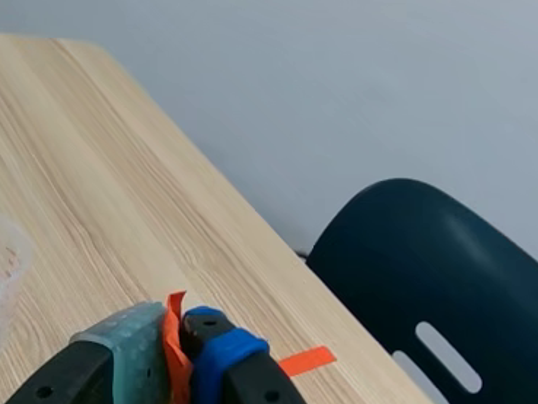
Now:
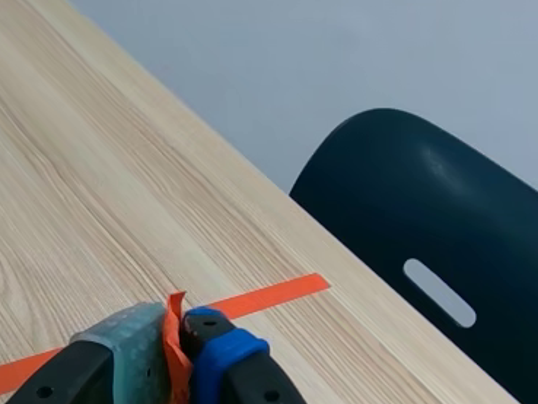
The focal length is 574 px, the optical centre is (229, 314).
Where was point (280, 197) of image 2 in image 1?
[297, 265]
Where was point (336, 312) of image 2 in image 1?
[338, 387]
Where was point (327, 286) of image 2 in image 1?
[333, 359]
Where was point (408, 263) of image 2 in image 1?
[420, 326]
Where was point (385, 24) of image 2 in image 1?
[416, 82]
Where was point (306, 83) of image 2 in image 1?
[337, 134]
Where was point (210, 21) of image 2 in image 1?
[247, 73]
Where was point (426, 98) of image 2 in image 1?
[454, 153]
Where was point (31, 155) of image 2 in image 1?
[70, 225]
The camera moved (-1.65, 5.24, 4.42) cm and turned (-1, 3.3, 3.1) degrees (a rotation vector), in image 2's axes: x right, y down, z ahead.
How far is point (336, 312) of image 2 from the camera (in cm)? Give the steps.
Match in image 1: (338, 387)
Lens distortion: small
Without the rotation = (338, 387) rotated by (1, -3.3, -3.1) degrees = (307, 371)
Parallax in y = 371 − 312 = 59 px
Pixels from centre = 371 − 314 = 57 px
Depth = (focal length × move down − pixels from centre × move ahead) ÷ parallax = (574 × 5.24 − 57 × 4.42) ÷ 59 = (3007.76 − 251.94) ÷ 59 = 2755.82 ÷ 59 = 46.7 cm
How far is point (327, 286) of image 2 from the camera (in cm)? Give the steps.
Match in image 1: (333, 359)
Lens distortion: small
Without the rotation = (333, 359) rotated by (1, -3.3, -3.1) degrees = (301, 344)
Parallax in y = 344 − 286 = 58 px
Pixels from centre = 344 − 314 = 30 px
Depth = (focal length × move down − pixels from centre × move ahead) ÷ parallax = (574 × 5.24 − 30 × 4.42) ÷ 58 = (3007.76 − 132.6) ÷ 58 = 2875.16 ÷ 58 = 49.6 cm
